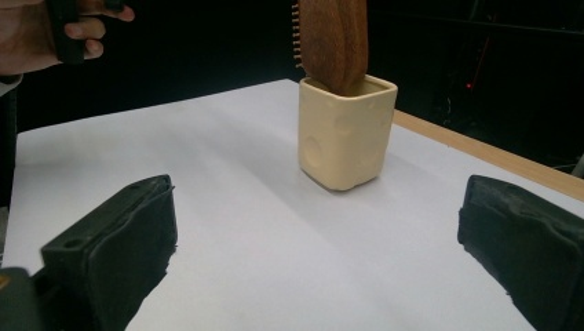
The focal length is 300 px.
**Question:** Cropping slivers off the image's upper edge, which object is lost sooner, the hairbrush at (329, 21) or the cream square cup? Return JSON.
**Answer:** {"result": "the hairbrush"}

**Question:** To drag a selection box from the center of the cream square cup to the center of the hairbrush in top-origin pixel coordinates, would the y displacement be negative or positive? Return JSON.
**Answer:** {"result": "negative"}

